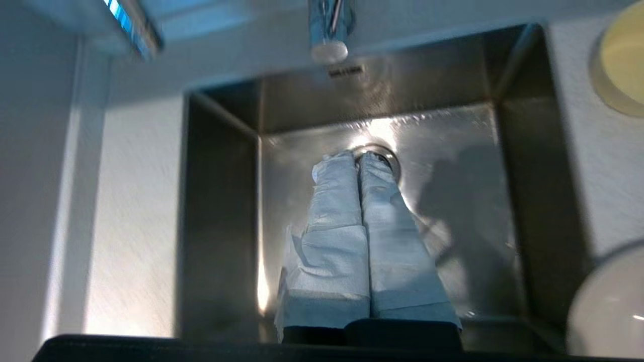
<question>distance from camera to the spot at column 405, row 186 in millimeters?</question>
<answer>approx. 614 millimeters</answer>
